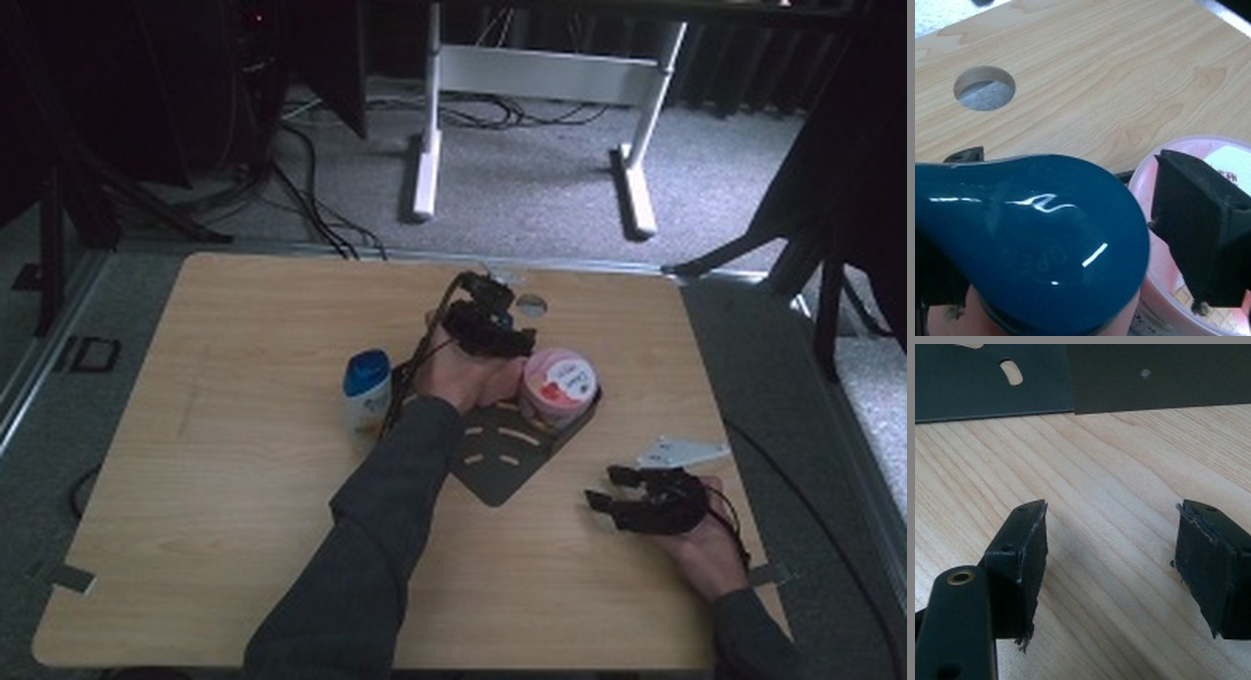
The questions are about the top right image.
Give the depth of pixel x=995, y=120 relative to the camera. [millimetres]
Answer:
The camera is 253 mm from pixel x=995, y=120.
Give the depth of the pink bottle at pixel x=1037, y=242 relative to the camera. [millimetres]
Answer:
The camera is 57 mm from the pink bottle at pixel x=1037, y=242.
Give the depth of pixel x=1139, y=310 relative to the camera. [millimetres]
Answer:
The camera is 164 mm from pixel x=1139, y=310.
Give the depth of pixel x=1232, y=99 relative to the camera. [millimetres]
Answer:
The camera is 305 mm from pixel x=1232, y=99.
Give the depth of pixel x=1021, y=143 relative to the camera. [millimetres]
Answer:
The camera is 247 mm from pixel x=1021, y=143.
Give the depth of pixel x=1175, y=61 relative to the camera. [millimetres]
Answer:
The camera is 319 mm from pixel x=1175, y=61.
